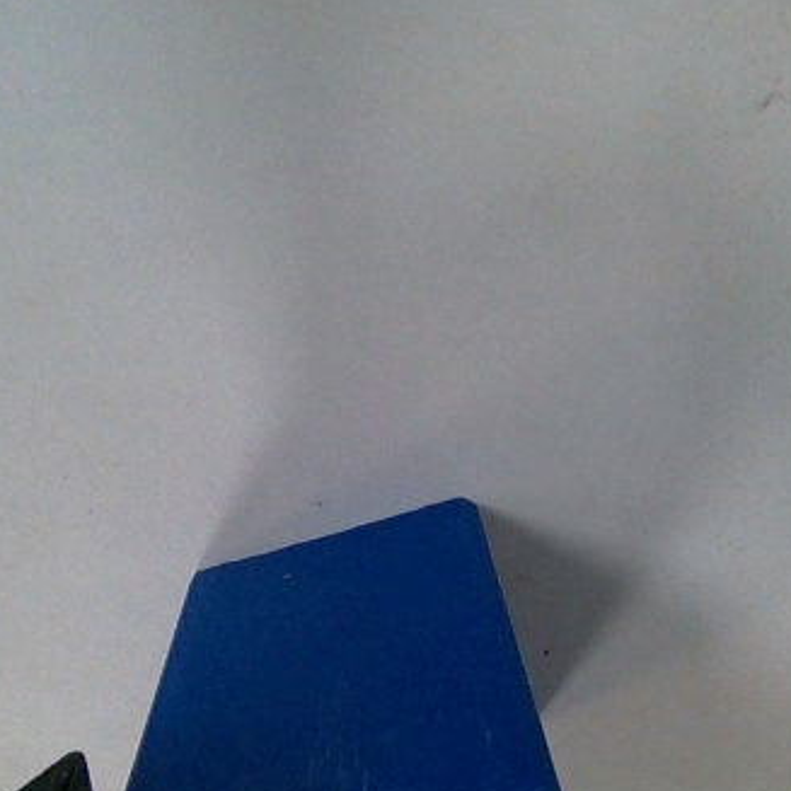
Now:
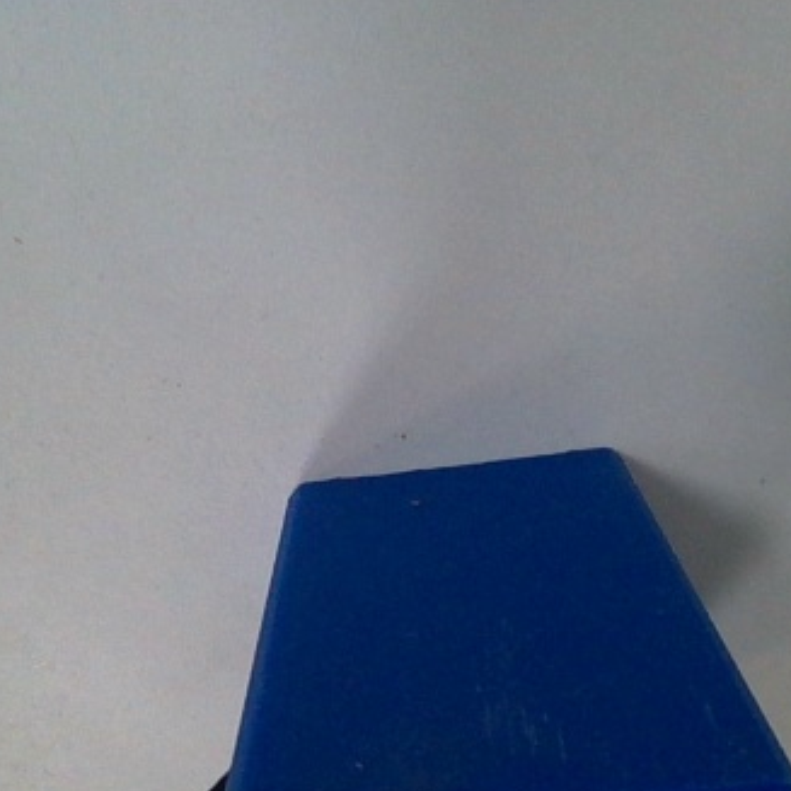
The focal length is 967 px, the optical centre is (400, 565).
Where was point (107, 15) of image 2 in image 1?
[40, 151]
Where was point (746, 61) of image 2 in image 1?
[599, 175]
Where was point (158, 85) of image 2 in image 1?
[86, 209]
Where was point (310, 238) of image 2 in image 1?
[227, 334]
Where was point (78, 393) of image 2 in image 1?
[25, 474]
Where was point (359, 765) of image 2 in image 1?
moved
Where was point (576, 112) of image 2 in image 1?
[455, 221]
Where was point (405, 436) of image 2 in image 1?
[320, 503]
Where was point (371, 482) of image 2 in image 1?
[290, 546]
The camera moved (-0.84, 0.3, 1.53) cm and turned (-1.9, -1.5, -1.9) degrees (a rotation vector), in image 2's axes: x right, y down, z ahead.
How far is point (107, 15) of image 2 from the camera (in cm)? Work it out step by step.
In image 1: (40, 151)
Lens distortion: small
Corrected for the turn = (40, 151) rotated by (1.9, 1.5, 1.9) degrees = (78, 105)
Parallax in y = 105 - 15 = 90 px
Pixels from centre = 105 - 565 = -460 px
Depth = (focal length * move down - pixels from centre * move ahead) / parallax = (967 * 0.3 - (-460) * 1.53) / 90 = (290.1 - (-703.8)) / 90 = 993.9 / 90 = 11.0 cm
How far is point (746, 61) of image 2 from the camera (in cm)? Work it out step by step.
In image 1: (599, 175)
Lens distortion: small
Corrected for the turn = (599, 175) rotated by (1.9, 1.5, 1.9) degrees = (642, 142)
Parallax in x = 642 - 746 = -104 px
Pixels from centre = 642 - 400 = 242 px
Depth = (focal length * move right - pixels from centre * move ahead) / parallax = (967 * (-0.84) - 242 * 1.53) / (-104) = (-812.28 - 370.26) / (-104) = -1182.54 / (-104) = 11.4 cm
